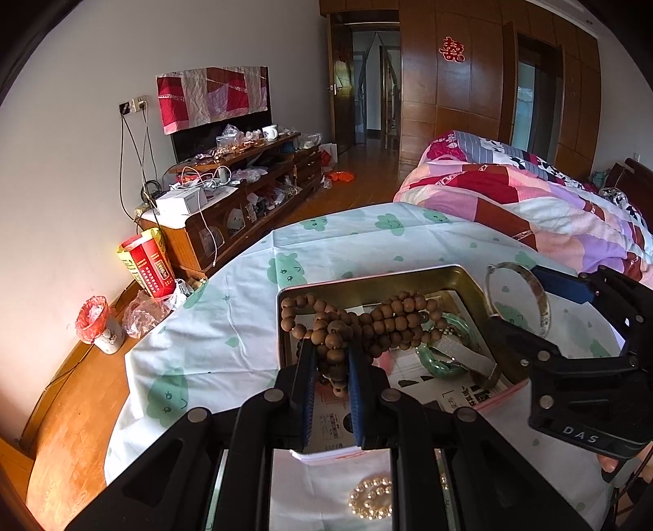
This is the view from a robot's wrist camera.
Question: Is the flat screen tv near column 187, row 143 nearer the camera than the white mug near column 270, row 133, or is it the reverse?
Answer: The flat screen tv

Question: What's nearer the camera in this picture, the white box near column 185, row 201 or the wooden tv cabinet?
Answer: The white box

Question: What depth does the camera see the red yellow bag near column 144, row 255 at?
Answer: 96.4 cm

